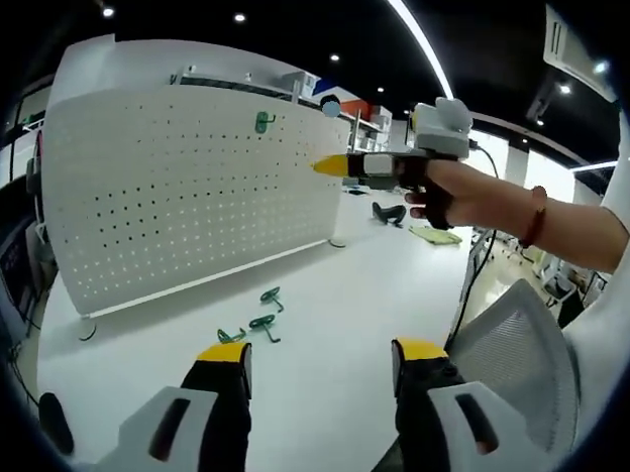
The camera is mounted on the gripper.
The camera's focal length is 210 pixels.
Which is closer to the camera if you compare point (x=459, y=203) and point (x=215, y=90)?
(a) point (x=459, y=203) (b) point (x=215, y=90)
(a)
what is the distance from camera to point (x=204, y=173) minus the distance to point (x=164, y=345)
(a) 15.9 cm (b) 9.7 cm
(b)
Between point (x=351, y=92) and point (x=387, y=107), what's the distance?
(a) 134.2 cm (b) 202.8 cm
(a)
